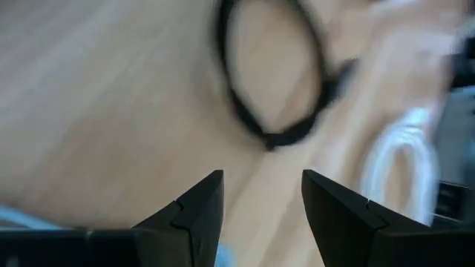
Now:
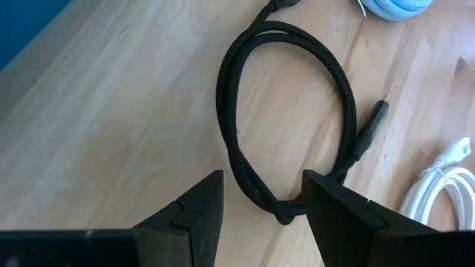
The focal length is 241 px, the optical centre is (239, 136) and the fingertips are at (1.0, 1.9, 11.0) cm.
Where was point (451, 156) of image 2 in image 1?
[410, 119]
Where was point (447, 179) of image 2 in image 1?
[405, 137]
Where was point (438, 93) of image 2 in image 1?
[403, 68]
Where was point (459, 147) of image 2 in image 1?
[417, 115]
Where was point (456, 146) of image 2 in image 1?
[414, 113]
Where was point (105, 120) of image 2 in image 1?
out of view
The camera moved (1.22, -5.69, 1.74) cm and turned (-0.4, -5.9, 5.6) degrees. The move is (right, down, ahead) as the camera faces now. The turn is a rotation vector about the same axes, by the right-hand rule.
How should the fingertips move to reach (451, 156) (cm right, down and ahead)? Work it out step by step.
Same point in image 1: (410, 119)
Lens distortion: small
Without the rotation = (410, 119) rotated by (0.4, 5.9, -5.6) degrees = (448, 96)
Shift in y = 96 - 156 = -60 px
Pixels from centre = 96 - 136 = -40 px
Depth = (focal length * move down - pixels from centre * move ahead) / shift = (241 * (-5.69) - (-40) * 1.74) / (-60) = (-1371.29 - (-69.6)) / (-60) = -1301.69 / (-60) = 21.7 cm
Right of the camera ~ 19.4 cm
Down from the camera ~ 1.9 cm
Offset = (right, down, depth) - fingertips = (19.4, 1.9, 21.7) - (1.0, 1.9, 11.0) = (18.4, 0.0, 10.7) cm
If I closed now, would that point be between the fingertips? no
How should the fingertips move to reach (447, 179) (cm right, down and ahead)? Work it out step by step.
Same point in image 1: (405, 137)
Lens distortion: small
Without the rotation = (405, 137) rotated by (0.4, 5.9, -5.6) degrees = (444, 117)
Shift in y = 117 - 179 = -62 px
Pixels from centre = 117 - 136 = -19 px
Depth = (focal length * move down - pixels from centre * move ahead) / shift = (241 * (-5.69) - (-19) * 1.74) / (-62) = (-1371.29 - (-33.06)) / (-62) = -1338.23 / (-62) = 21.6 cm
Right of the camera ~ 18.9 cm
Down from the camera ~ 3.9 cm
Offset = (right, down, depth) - fingertips = (18.9, 3.9, 21.6) - (1.0, 1.9, 11.0) = (17.9, 2.0, 10.6) cm
If I closed now, would that point be between the fingertips? no
